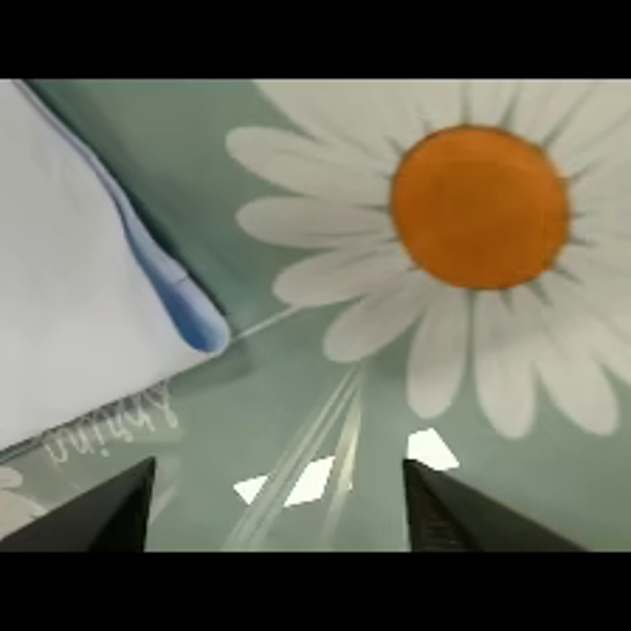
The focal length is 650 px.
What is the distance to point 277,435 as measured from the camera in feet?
0.771

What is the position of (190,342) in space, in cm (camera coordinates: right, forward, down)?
(-2.8, 21.6, -0.3)

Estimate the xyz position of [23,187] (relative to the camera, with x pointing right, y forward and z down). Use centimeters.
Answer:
(-8.4, 21.7, -5.5)

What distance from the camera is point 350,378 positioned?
205 mm

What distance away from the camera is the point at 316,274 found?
18.8 cm

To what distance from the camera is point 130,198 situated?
0.661 ft

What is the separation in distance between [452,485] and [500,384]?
34mm

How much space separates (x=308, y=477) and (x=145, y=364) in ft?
0.245

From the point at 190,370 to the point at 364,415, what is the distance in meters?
0.066

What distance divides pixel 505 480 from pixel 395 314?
6.6 cm

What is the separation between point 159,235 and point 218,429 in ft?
0.265

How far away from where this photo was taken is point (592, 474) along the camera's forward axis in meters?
0.188

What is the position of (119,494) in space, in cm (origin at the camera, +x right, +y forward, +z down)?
(-3.9, 16.3, 3.6)

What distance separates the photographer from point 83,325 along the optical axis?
0.245 m

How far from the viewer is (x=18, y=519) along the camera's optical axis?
0.365 m

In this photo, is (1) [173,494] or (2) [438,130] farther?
(1) [173,494]

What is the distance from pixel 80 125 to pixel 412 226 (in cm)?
10.4

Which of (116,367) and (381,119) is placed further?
(116,367)

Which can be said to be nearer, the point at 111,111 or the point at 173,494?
the point at 111,111

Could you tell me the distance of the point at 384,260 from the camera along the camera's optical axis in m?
0.176

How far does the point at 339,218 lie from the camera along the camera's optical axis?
0.174 meters
